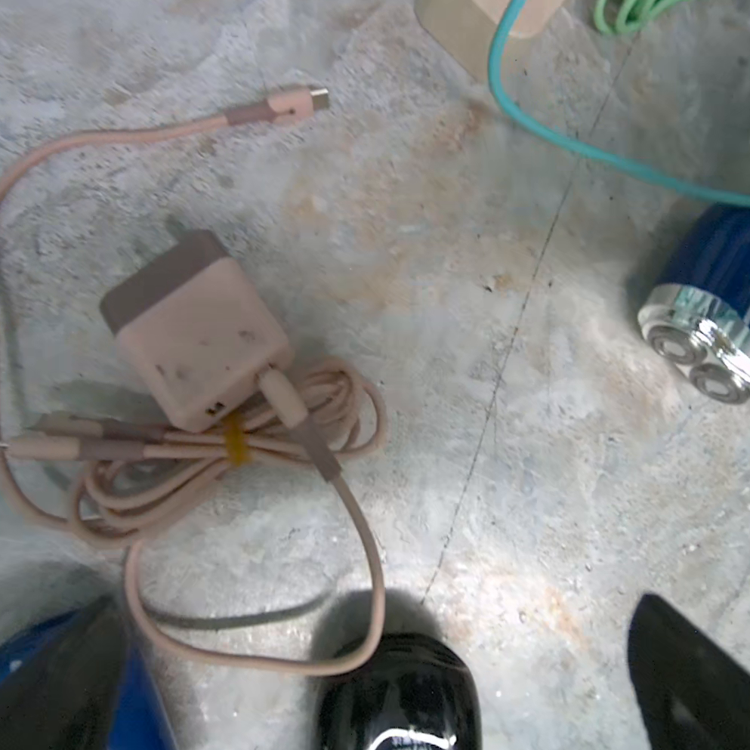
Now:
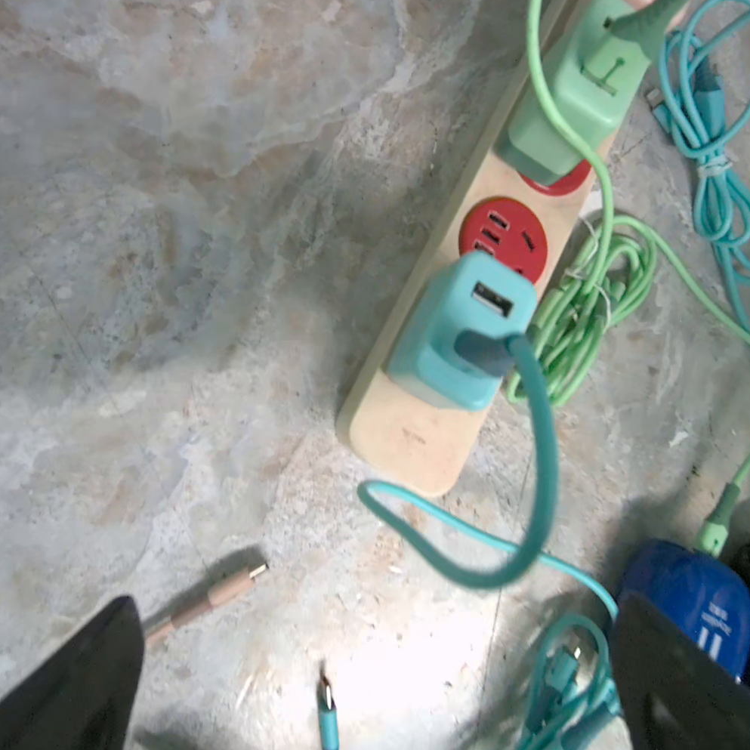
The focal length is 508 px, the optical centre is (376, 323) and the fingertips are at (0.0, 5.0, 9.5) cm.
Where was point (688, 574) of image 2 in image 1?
out of view
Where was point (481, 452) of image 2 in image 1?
[556, 78]
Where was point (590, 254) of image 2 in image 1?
out of view
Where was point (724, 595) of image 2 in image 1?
out of view
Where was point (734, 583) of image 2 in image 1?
out of view
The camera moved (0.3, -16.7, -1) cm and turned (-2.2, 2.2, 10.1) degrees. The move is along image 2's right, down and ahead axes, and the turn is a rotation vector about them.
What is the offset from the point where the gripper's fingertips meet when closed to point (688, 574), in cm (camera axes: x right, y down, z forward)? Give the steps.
Match in image 1: out of view, so can't triangulate
Depth by eye ≈ 21.1 cm
Right of the camera ≈ 13.0 cm
Down from the camera ≈ 9.7 cm
Offset = (right, down, depth) − fingertips = (13.0, 9.7, 21.1) − (0.0, 5.0, 9.5) = (13.0, 4.7, 11.6) cm
If I closed now, would that point be between the fingertips? no
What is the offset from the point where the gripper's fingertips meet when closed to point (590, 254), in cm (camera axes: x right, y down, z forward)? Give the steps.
Match in image 1: out of view, so can't triangulate
Depth by eye ≈ 22.8 cm
Right of the camera ≈ 9.6 cm
Down from the camera ≈ -2.9 cm
Offset = (right, down, depth) − fingertips = (9.6, -2.9, 22.8) − (0.0, 5.0, 9.5) = (9.6, -7.9, 13.3) cm
If I closed now, would that point be between the fingertips? no
